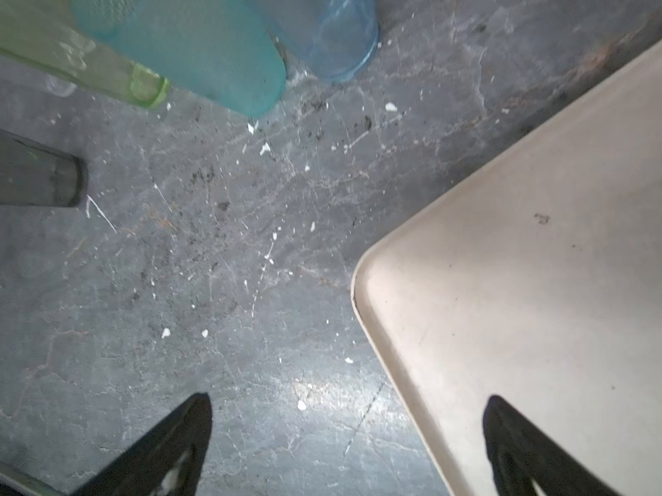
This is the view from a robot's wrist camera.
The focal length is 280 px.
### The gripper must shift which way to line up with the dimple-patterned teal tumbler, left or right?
Left, that's it.

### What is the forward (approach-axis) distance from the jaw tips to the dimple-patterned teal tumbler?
Roughly 13.5cm.

